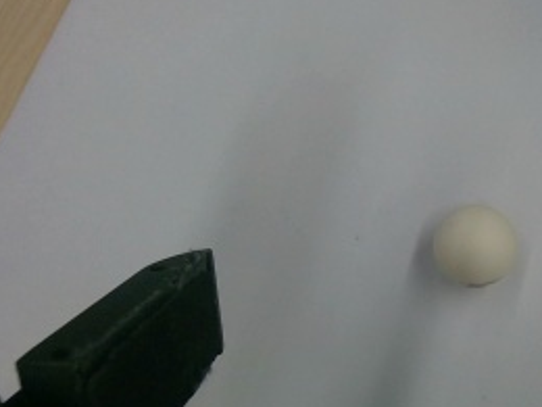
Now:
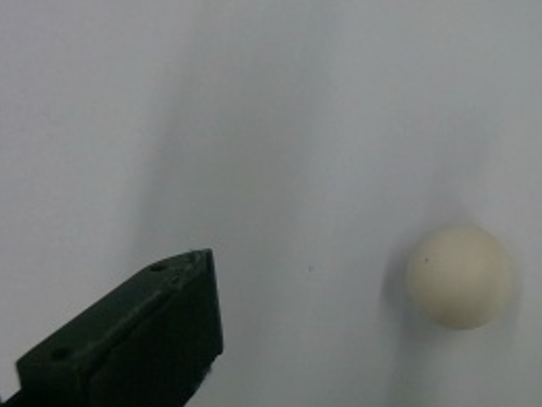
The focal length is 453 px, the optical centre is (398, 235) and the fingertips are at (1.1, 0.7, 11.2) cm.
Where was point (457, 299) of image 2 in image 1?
[469, 259]
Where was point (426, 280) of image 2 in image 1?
[446, 247]
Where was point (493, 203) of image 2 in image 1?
[505, 200]
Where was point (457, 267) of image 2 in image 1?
[471, 234]
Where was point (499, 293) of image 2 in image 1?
[504, 260]
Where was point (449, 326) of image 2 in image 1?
[462, 283]
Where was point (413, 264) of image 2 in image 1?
[437, 234]
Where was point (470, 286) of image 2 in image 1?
[480, 249]
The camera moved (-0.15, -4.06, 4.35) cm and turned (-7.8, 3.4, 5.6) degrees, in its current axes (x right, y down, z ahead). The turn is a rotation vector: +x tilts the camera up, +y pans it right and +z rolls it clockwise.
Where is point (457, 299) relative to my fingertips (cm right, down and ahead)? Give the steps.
Match in image 1: (469, 259)
Lens distortion: small
With the camera's turn undone = (469, 259) rotated by (7.8, -3.4, -5.6) degrees = (441, 192)
Shift in y = 192 - 299 = -107 px
Pixels from centre = 192 - 235 = -43 px
Depth = (focal length * move down - pixels from centre * move ahead) / shift = (453 * (-4.06) - (-43) * 4.35) / (-107) = (-1839.18 - (-187.05)) / (-107) = -1652.13 / (-107) = 15.4 cm
Right of the camera = (x - centre x) * depth / focal length = (457 - 398) * 15.4 / 453 = 2.0 cm
Down from the camera = (y - centre y) * depth / focal length = (299 - 235) * 15.4 / 453 = 2.2 cm
From the fingertips = (right, down, depth) - fingertips = (2.0, 2.2, 15.4) - (1.1, 0.7, 11.2) = (0.9, 1.5, 4.2) cm
Is that point where the fingertips would close? no
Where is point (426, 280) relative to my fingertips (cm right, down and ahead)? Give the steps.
Match in image 1: (446, 247)
Lens distortion: small
With the camera's turn undone = (446, 247) rotated by (7.8, -3.4, -5.6) degrees = (417, 182)
Shift in y = 182 - 280 = -98 px
Pixels from centre = 182 - 235 = -53 px
Depth = (focal length * move down - pixels from centre * move ahead) / shift = (453 * (-4.06) - (-53) * 4.35) / (-98) = (-1839.18 - (-230.55)) / (-98) = -1608.63 / (-98) = 16.4 cm
Right of the camera = (x - centre x) * depth / focal length = (426 - 398) * 16.4 / 453 = 1.0 cm
Down from the camera = (y - centre y) * depth / focal length = (280 - 235) * 16.4 / 453 = 1.6 cm
From the fingertips = (right, down, depth) - fingertips = (1.0, 1.6, 16.4) - (1.1, 0.7, 11.2) = (-0.1, 0.9, 5.2) cm
Is that point where the fingertips would close? no
